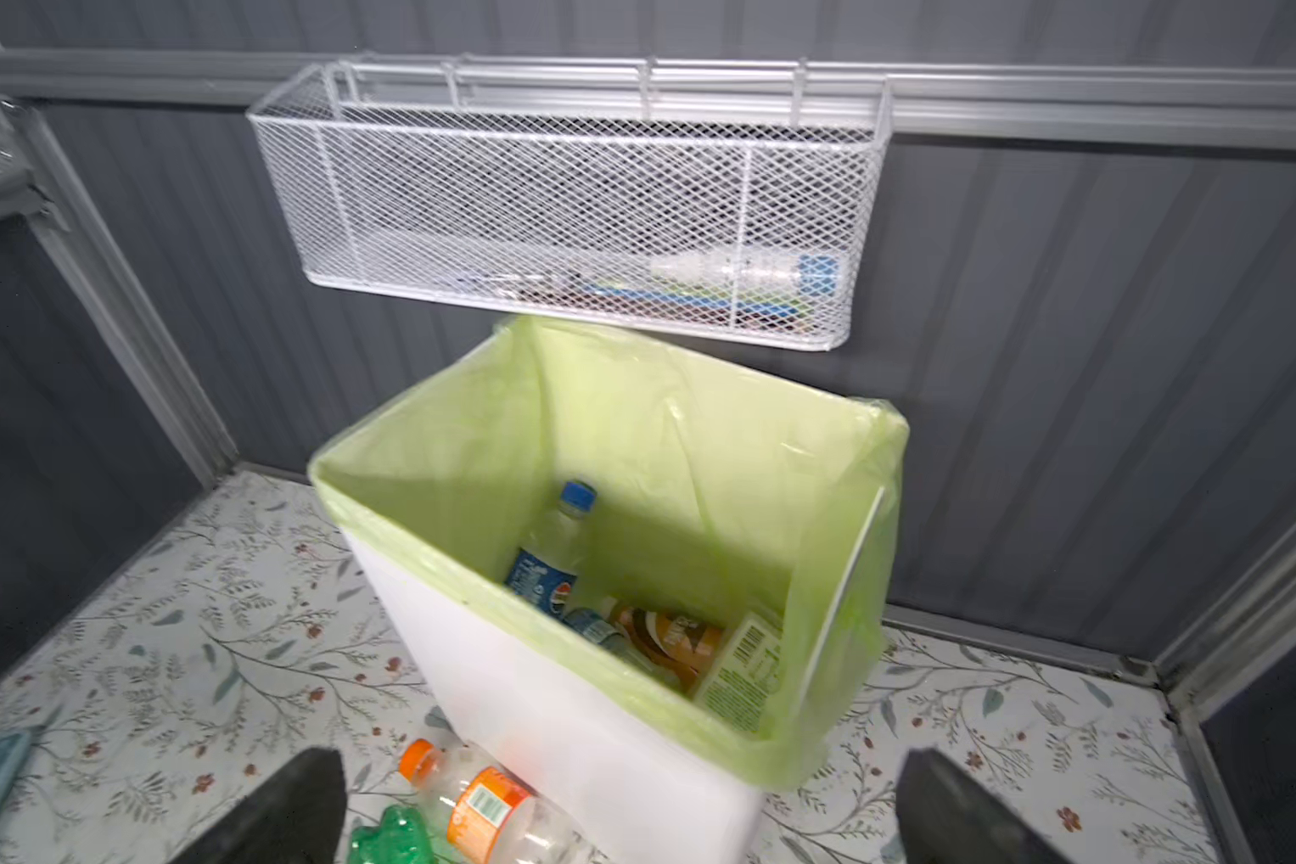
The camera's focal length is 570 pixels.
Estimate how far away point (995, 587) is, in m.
0.577
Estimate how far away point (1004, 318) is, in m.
0.419
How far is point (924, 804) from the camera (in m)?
0.086
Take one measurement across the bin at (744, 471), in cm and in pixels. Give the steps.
Actual size ≈ 30.4 cm
Opposite edges: (398, 396), (850, 701)
Size in pixels = sqrt((850 - 398)^2 + (701 - 396)^2) = 545 px
